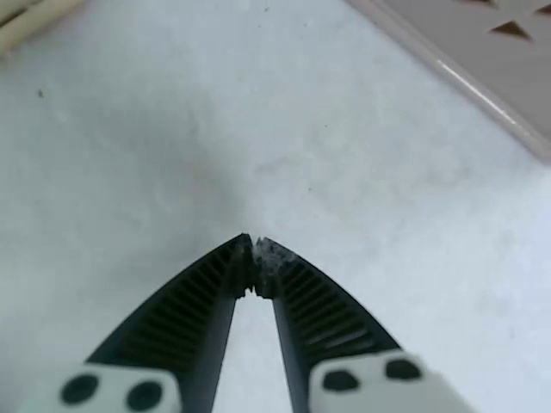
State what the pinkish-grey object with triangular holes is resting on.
The pale, speckled surface
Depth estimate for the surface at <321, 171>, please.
15.1cm
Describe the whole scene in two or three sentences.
A gripper with two dark, ridged fingers reaches in from the bottom of the view, its tips close together over a pale, speckled surface. Part of a pinkish-grey object with triangular openings shows in the top right corner. A cream or yellowish object is partly visible in the top left corner.
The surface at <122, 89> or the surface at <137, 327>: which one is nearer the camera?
the surface at <137, 327>
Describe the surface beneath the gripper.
A pale, whitish surface with small dark specks
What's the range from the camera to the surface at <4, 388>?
12.2cm
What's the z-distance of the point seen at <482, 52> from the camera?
14.1cm
